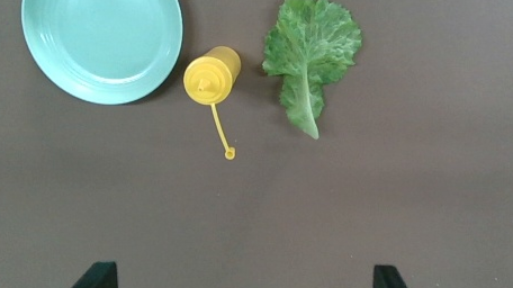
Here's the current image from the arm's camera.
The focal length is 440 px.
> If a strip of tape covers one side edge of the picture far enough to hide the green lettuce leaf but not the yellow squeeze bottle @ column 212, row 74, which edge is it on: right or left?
Right
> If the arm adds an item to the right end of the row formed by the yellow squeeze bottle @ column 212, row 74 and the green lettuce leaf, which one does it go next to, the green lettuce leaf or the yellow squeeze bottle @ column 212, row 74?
The green lettuce leaf
